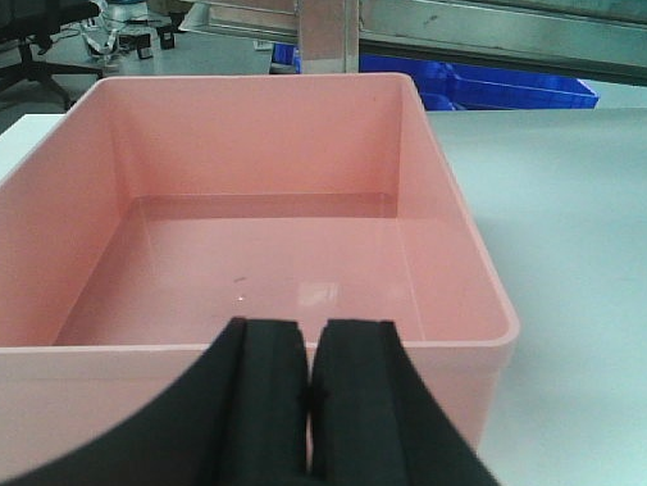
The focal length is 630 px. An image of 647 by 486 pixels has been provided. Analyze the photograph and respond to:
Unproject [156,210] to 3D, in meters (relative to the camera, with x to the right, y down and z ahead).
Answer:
(-0.135, -0.026, 0.505)

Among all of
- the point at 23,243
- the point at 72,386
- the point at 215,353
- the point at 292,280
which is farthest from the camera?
the point at 292,280

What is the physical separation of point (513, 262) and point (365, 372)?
1.298 ft

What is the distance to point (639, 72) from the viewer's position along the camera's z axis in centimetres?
61.1

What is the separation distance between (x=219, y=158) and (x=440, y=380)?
32.9 centimetres

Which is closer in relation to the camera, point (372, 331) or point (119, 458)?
point (119, 458)

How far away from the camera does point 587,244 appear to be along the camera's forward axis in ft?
1.607

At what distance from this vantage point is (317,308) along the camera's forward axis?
1.289ft

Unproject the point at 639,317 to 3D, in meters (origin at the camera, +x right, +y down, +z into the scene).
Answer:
(0.200, 0.047, 0.413)

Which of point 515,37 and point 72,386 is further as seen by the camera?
point 515,37

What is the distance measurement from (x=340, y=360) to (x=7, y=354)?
0.530 feet

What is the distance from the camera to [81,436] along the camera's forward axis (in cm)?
24.2

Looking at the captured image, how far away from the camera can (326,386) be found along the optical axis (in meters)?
0.091

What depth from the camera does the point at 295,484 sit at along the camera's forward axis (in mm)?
70

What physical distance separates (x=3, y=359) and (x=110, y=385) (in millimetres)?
37

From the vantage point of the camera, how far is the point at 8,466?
258mm

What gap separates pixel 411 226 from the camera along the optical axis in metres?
0.423

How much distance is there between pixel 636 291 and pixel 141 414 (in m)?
0.425

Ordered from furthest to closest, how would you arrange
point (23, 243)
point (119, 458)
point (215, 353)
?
point (23, 243), point (215, 353), point (119, 458)

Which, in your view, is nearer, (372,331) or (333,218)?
(372,331)

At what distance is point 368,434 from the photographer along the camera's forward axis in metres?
0.080

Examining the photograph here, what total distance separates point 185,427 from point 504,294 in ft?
0.576

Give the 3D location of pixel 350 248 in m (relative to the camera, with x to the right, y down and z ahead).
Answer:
(0.019, 0.004, 0.456)
